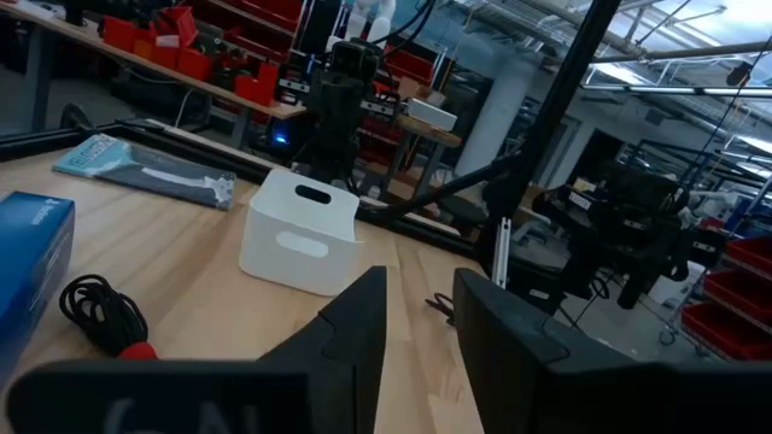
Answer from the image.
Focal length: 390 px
Left/right offset of the white bin at x=303, y=229 with respect to the end effector (cm)? Answer in JSON. Positive means left.

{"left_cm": 10.6}

